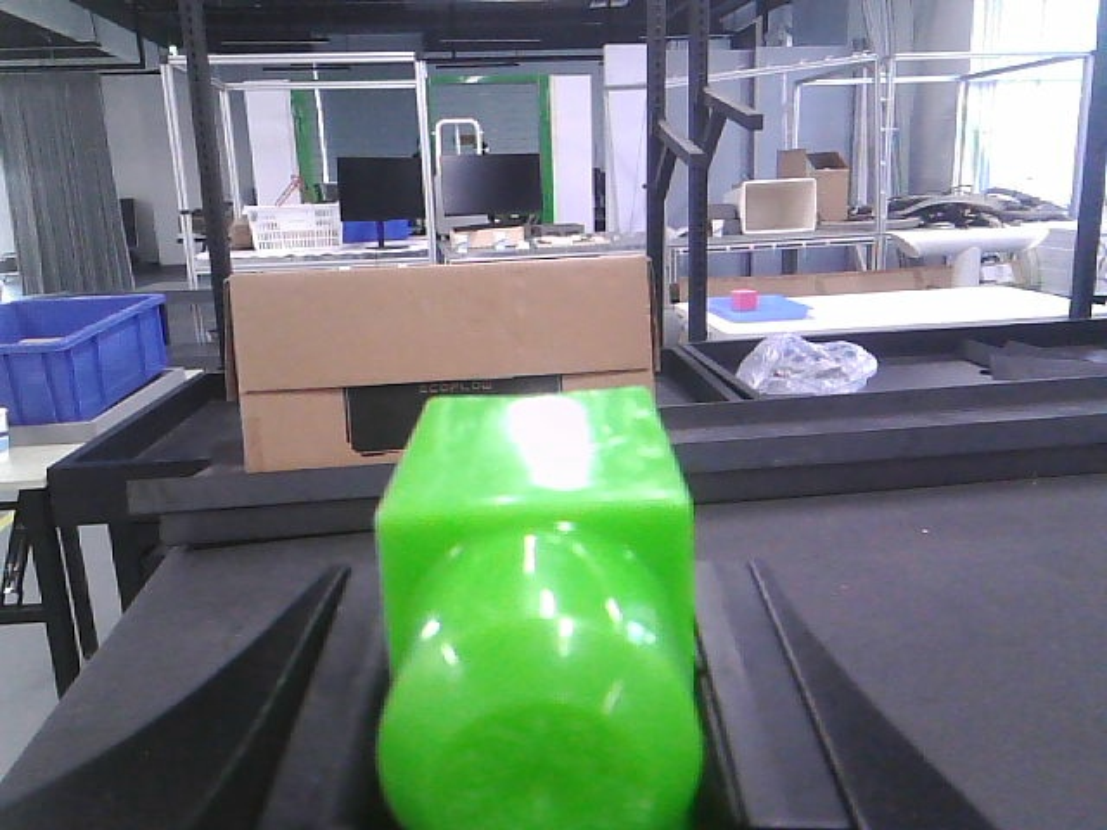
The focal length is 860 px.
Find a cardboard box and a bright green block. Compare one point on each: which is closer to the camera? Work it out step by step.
Cardboard box: at (339, 353), depth ≈ 91.2 cm
Bright green block: at (537, 514), depth ≈ 9.1 cm
Depths: 9.1 < 91.2
Closer to the camera: bright green block
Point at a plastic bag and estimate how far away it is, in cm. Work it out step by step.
Pixel: (786, 363)
Opposite edges: (743, 362), (876, 367)
Span in the image = √((876 − 743)² + (367 − 362)²) = 133 px
Actual span ≈ 24.5 cm
Distance = focal length × actual span ÷ span in the image = 860 × 24.5 ÷ 133 = 158.4 cm
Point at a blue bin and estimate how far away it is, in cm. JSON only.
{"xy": [75, 353], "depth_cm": 141.0}
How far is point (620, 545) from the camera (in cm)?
9.0
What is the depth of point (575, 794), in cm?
7.8
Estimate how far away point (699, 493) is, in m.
0.955
